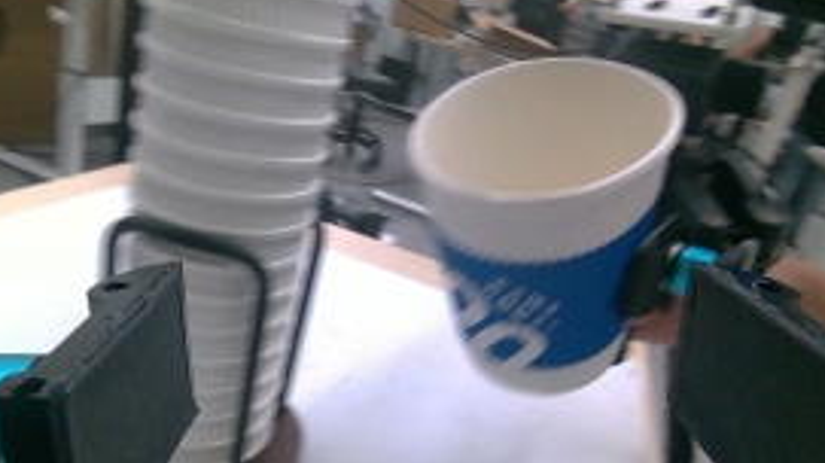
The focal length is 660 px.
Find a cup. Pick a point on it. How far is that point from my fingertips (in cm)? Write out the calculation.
Where the fingertips would meet: at (430, 338), depth ≈ 11.4 cm
Cup: at (543, 141), depth ≈ 21.6 cm
Forward = object depth - fingertip depth = 21.6 - 11.4 = 10.2 cm
Right of the fingertips ≈ 4.5 cm
Down from the fingertips ≈ -5.8 cm
Straight-line distance = √(forward² + right² + down²) = √(10.2² + 4.5² + (-5.8)²) = 12.6 cm
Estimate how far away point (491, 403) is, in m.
0.440
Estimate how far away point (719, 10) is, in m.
0.248
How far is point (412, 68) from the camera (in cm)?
378.5
